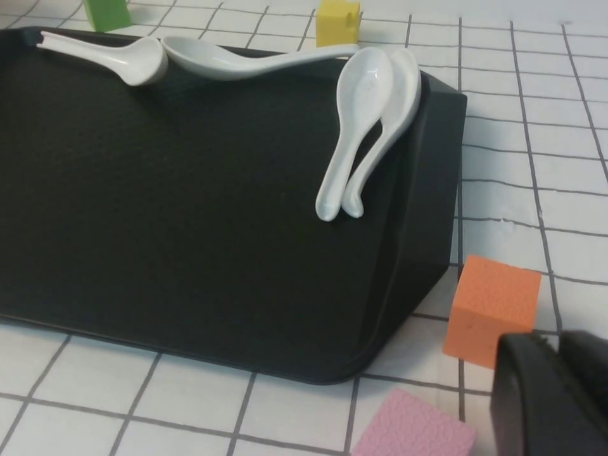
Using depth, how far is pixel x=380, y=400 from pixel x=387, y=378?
13mm
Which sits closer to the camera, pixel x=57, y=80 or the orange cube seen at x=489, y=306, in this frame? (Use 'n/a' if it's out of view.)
the orange cube seen at x=489, y=306
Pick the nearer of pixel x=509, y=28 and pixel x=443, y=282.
pixel x=443, y=282
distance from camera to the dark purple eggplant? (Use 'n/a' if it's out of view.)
n/a
